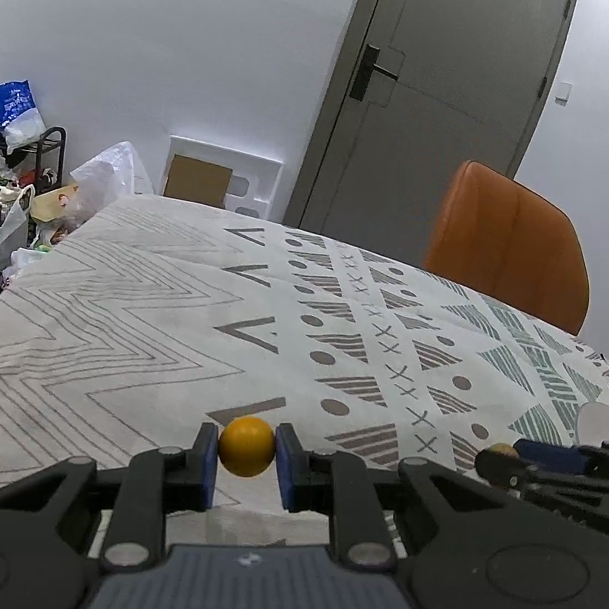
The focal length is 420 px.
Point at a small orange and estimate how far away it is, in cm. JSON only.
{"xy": [248, 439], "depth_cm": 13.0}
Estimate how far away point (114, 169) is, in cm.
138.0
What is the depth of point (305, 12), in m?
1.186
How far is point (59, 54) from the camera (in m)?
1.294
